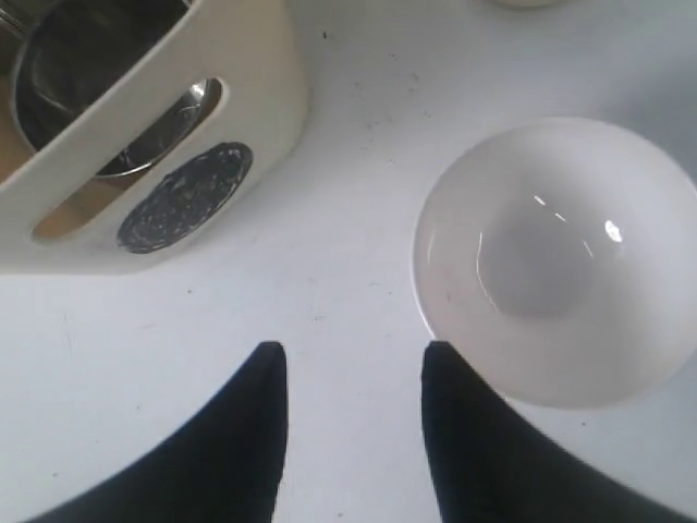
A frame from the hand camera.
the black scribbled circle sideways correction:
left 0.065 meters
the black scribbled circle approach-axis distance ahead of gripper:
0.112 meters
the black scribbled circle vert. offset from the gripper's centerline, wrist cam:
up 0.011 meters
